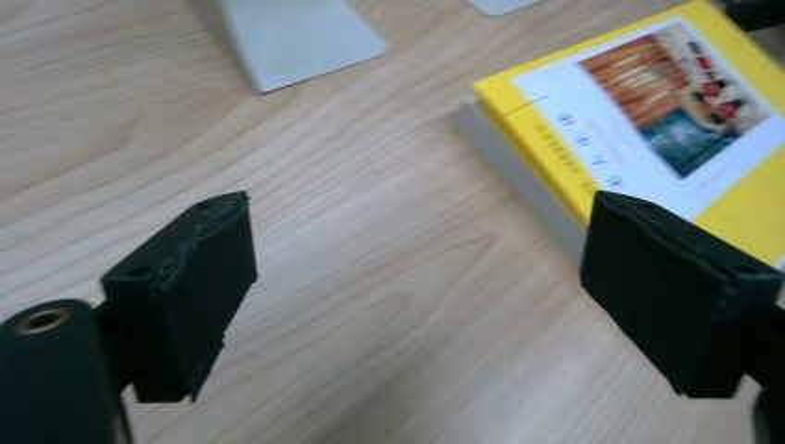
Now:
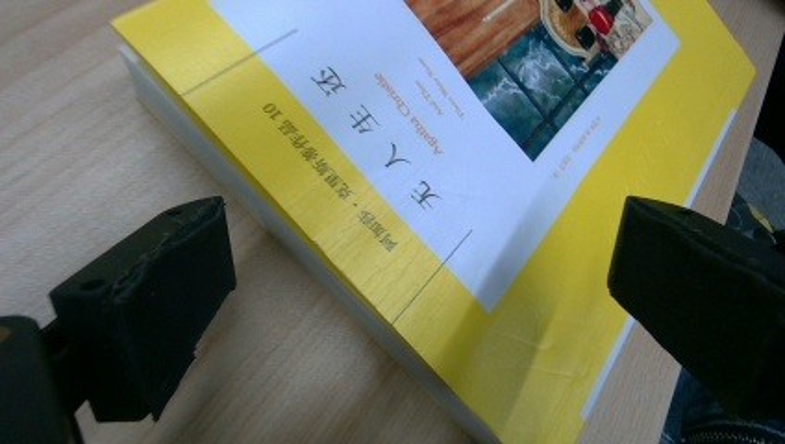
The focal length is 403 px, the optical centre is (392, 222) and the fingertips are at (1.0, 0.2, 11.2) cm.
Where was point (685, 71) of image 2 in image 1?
out of view
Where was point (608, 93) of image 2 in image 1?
[733, 153]
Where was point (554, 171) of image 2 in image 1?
[695, 189]
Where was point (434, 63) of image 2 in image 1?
[619, 119]
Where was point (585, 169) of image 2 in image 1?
[720, 193]
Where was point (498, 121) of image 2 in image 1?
[660, 154]
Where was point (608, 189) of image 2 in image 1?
[738, 208]
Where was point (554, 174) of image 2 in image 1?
[696, 190]
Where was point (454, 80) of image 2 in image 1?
[631, 129]
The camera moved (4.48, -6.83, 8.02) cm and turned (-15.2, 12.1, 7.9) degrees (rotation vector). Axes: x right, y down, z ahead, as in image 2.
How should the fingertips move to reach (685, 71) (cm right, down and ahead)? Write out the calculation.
In image 1: out of view, so can't triangulate
Depth ~ 17.5 cm
Right of the camera ~ 12.9 cm
Down from the camera ~ -6.6 cm
From the fingertips = (right, down, depth) - fingertips = (12.9, -6.6, 17.5) - (1.0, 0.2, 11.2) = (11.9, -6.8, 6.3) cm
Between the fingers? no
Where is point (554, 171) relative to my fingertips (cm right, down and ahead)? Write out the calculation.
In image 1: (695, 189)
Lens distortion: small
Without the rotation = (695, 189) rotated by (15.2, -12.1, -7.9) degrees = (580, 53)
Shift in y = 53 - 171 = -118 px
Pixels from centre = 53 - 222 = -169 px
Depth = (focal length * move down - pixels from centre * move ahead) / shift = (403 * (-6.83) - (-169) * 8.02) / (-118) = (-2752.49 - (-1355.38)) / (-118) = -1397.11 / (-118) = 11.8 cm
Right of the camera = (x - centre x) * depth / focal length = (554 - 392) * 11.8 / 403 = 4.7 cm
Down from the camera = (y - centre y) * depth / focal length = (171 - 222) * 11.8 / 403 = -1.5 cm
From the fingertips = (right, down, depth) - fingertips = (4.7, -1.5, 11.8) - (1.0, 0.2, 11.2) = (3.7, -1.7, 0.6) cm
Between the fingers? maybe
